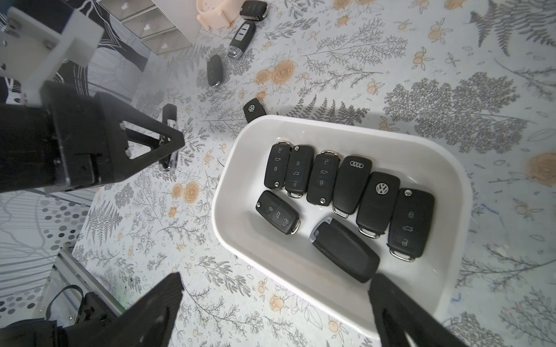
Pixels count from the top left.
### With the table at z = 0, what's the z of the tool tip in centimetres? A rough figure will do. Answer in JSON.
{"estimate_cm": 17}

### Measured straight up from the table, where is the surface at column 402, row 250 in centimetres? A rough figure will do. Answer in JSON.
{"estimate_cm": 2}

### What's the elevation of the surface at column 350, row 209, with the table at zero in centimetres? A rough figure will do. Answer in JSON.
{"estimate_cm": 2}

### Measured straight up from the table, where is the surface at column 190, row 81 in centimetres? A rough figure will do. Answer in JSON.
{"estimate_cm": 0}

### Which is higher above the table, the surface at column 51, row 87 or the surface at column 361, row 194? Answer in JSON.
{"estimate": "surface at column 51, row 87"}

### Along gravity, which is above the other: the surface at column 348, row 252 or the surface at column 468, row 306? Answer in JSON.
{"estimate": "surface at column 348, row 252"}

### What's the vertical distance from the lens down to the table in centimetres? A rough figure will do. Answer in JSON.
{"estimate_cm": 26}

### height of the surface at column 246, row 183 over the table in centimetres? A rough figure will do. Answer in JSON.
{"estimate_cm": 2}

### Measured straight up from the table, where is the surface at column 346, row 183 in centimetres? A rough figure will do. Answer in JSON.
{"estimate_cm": 2}

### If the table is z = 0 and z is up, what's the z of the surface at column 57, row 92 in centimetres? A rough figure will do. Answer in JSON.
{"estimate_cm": 23}

